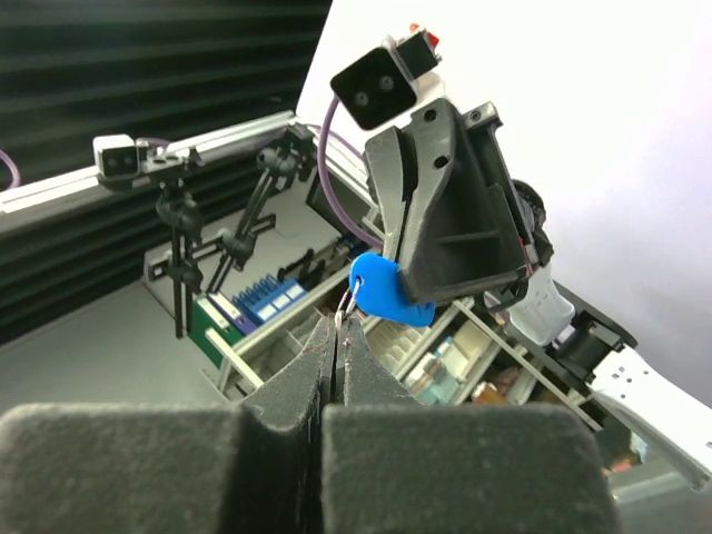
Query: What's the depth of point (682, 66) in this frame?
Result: 48.4 cm.
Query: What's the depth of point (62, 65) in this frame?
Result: 206.4 cm.
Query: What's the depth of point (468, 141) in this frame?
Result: 22.7 cm.
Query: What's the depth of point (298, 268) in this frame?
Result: 279.1 cm.
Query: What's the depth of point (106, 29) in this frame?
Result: 212.7 cm.
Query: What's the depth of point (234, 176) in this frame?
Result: 338.0 cm.
